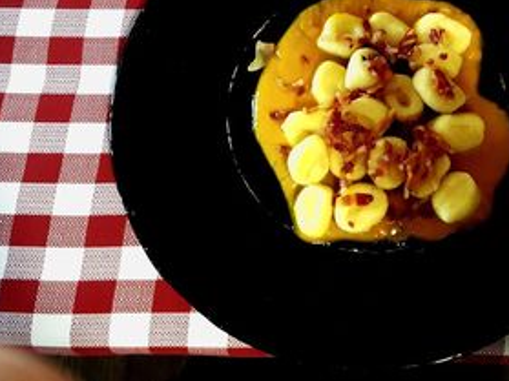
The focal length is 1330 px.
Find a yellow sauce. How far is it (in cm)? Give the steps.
Location: (311, 57)
Endpoints: (278, 44), (498, 181)
Apparent size = √((498 − 278)² + (181 − 44)²) = 259 px
Actual size ≈ 14.8 cm
Distance from the camera = focal length × actual size ÷ apparent size = 1330 × 14.8 ÷ 259 = 76.0 cm
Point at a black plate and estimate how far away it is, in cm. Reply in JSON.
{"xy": [239, 192], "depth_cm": 74.9}
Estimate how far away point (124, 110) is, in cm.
75.2
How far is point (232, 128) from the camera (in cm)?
75.9
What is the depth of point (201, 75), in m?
0.766
